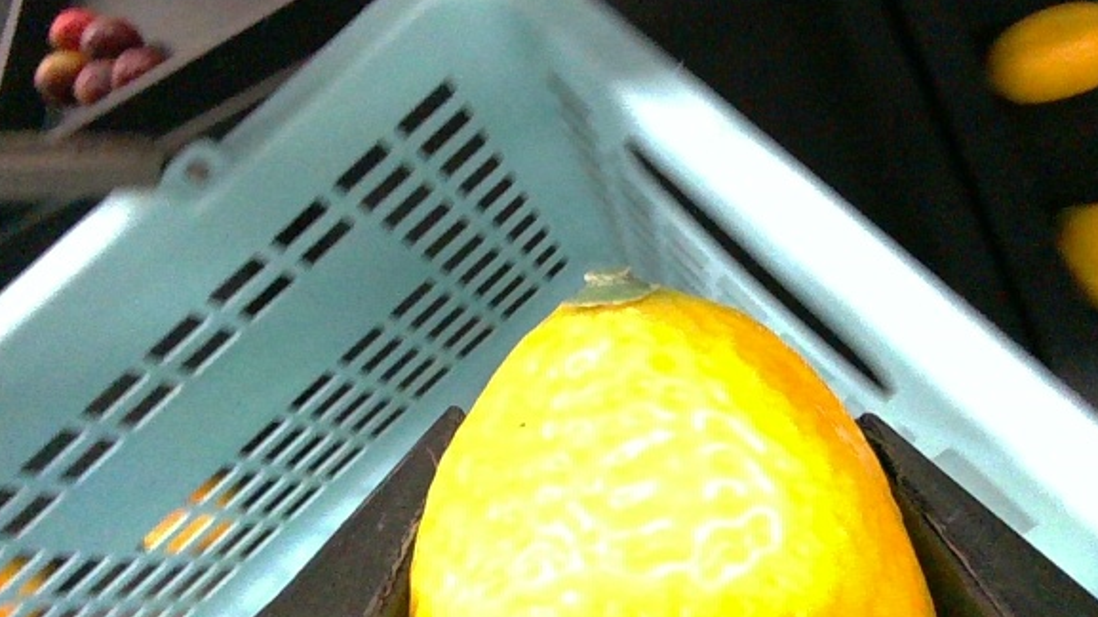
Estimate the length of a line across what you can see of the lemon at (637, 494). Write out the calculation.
True size ~ 4.6 cm
Opposite edges: (429, 494), (891, 494)
Size in pixels = 891 - 429 = 462 px
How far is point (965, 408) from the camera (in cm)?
16.5
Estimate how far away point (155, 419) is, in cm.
28.8
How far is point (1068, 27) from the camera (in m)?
0.469
